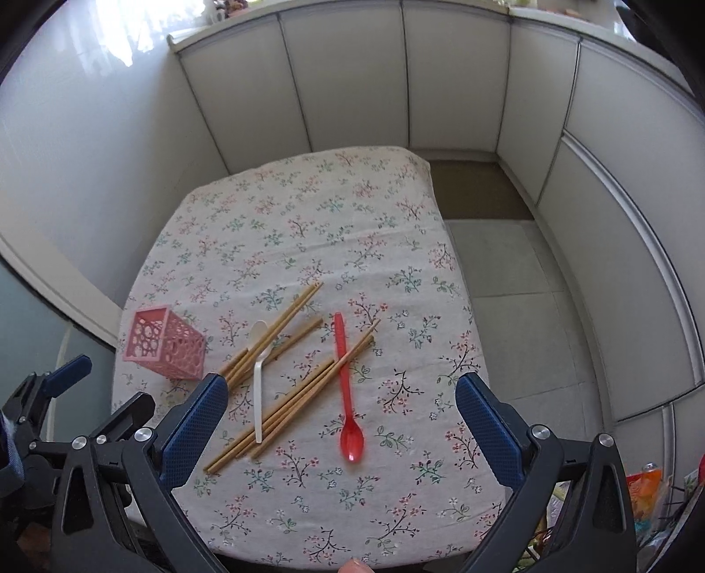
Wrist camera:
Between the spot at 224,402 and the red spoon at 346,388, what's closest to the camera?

spot at 224,402

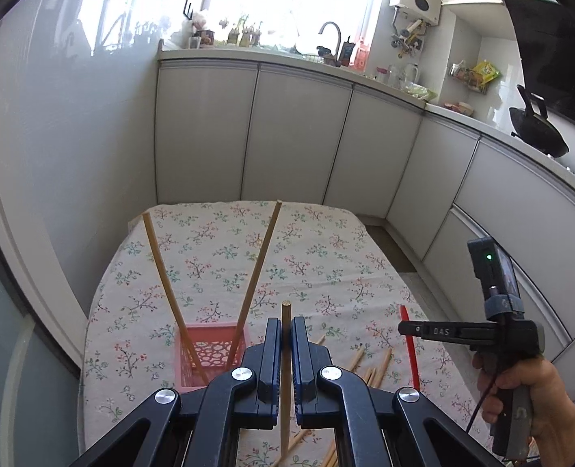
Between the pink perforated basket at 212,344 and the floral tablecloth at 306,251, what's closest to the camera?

pink perforated basket

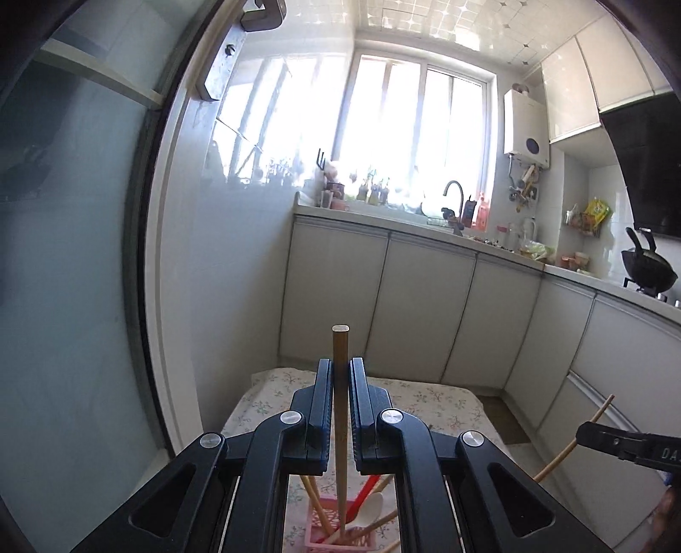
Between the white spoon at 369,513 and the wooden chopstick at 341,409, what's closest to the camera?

wooden chopstick

